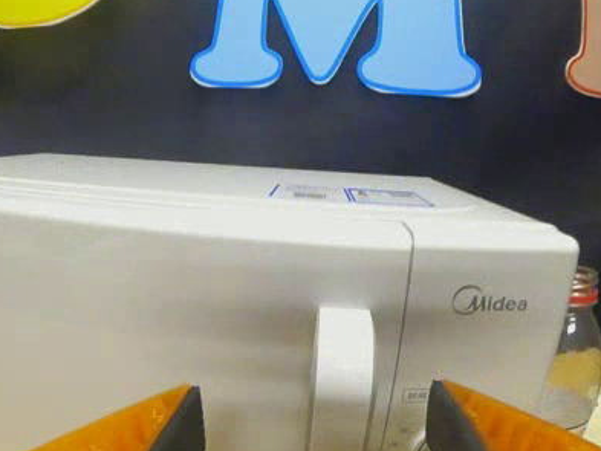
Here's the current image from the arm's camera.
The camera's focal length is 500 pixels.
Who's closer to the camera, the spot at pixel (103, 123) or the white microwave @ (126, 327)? the white microwave @ (126, 327)
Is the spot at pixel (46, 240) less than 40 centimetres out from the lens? yes
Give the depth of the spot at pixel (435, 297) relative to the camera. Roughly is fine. 18 centimetres
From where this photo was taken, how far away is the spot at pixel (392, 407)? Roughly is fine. 19 centimetres
